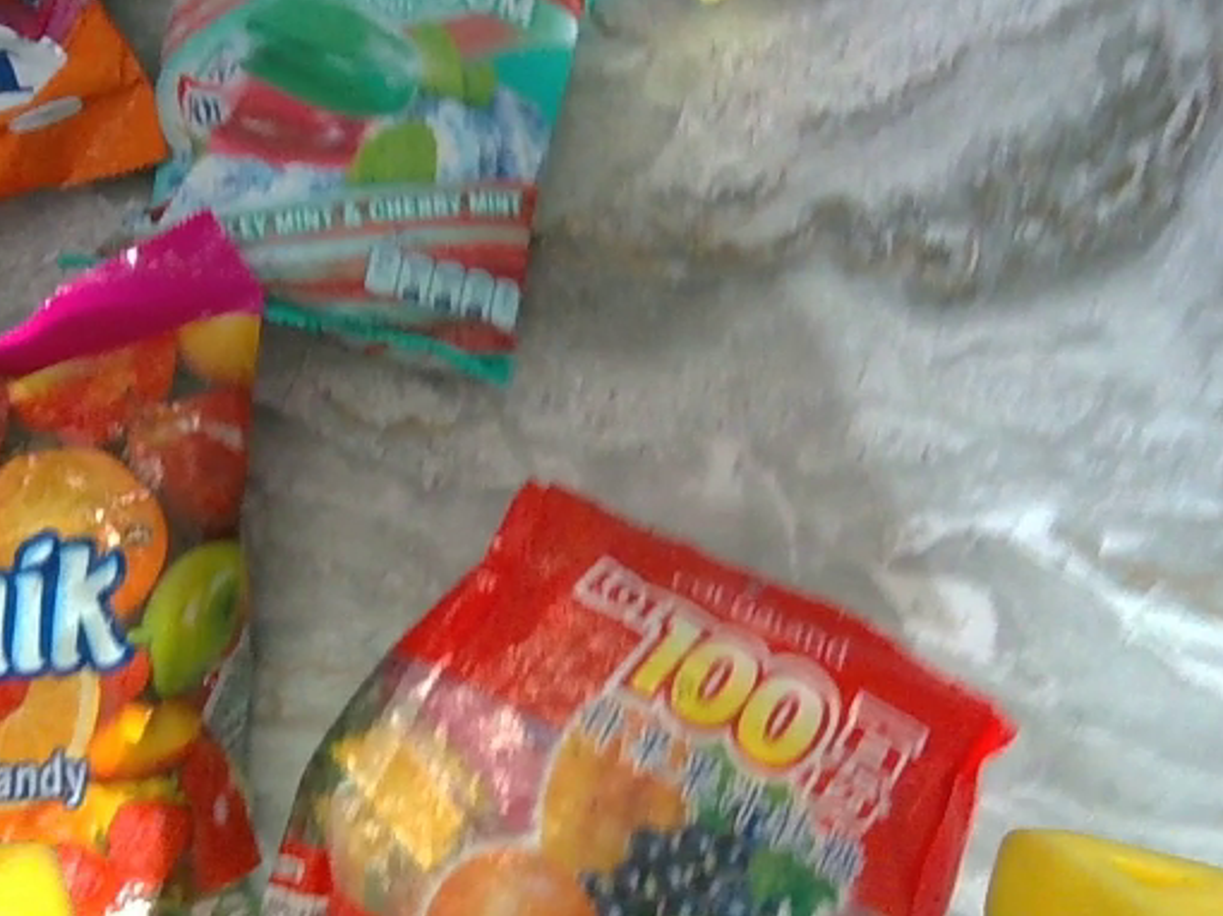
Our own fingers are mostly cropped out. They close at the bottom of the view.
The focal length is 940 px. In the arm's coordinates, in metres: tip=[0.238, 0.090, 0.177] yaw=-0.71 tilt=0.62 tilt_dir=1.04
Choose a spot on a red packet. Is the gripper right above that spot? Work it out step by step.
Red packet: at (615, 890)
Going straight down, the gripper lands at: (589, 781)
Offset right in the image: about 0.005 m
Offset up in the image: about -0.021 m
Image right, in the arm's axes = (cos(yaw), sin(yaw)) = (cos(-0.71), sin(-0.71)) = (0.758, -0.652)
Image up, in the arm's axes = (-sin(yaw), cos(yaw)) = (0.652, 0.758)
Move = offset right * image right + offset up * image up = 0.005 * (0.758, -0.652) + (-0.021) * (0.652, 0.758) = (-0.010, -0.019) m
Target = tip + move = (0.238, 0.090) + (-0.010, -0.019) = (0.228, 0.071) m
Length of the move = sqrt((-0.010)^2 + (-0.019)^2) = 0.021 m
Lined up (within 0.02 m)? 0.021 >= 0.02, so no
